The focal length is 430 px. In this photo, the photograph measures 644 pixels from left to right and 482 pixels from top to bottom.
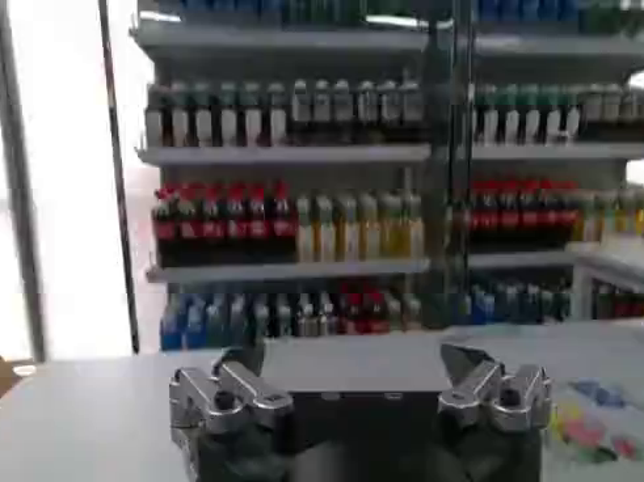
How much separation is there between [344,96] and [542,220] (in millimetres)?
687

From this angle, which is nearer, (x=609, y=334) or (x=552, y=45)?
(x=609, y=334)

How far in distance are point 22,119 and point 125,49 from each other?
52.0cm

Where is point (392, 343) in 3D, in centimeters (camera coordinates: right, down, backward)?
(8.6, 12.5, -52.3)

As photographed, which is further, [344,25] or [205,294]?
[205,294]

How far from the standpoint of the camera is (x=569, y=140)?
4.307ft

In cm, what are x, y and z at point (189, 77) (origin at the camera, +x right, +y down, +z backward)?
(-39.2, -48.4, -129.1)

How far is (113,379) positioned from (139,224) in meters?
1.518

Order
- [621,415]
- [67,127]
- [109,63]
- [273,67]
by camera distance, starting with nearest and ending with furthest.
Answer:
1. [621,415]
2. [109,63]
3. [273,67]
4. [67,127]

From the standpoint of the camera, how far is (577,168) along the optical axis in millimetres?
1442

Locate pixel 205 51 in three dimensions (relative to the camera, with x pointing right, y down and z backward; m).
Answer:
(-0.316, -0.514, -1.181)

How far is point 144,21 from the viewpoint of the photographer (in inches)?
41.74

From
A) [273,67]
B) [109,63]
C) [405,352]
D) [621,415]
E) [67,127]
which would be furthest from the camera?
[67,127]

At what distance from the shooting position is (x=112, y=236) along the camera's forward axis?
6.316 ft

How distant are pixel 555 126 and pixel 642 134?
0.973ft

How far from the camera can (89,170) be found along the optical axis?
185.8 cm

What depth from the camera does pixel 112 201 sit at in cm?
189.3

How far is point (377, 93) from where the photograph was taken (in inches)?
50.13

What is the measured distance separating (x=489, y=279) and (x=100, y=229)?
1.618 metres

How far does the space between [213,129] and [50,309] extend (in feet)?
4.447

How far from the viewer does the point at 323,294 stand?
1361 mm

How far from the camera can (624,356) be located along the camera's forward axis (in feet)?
1.567

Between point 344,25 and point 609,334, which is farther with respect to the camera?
point 344,25
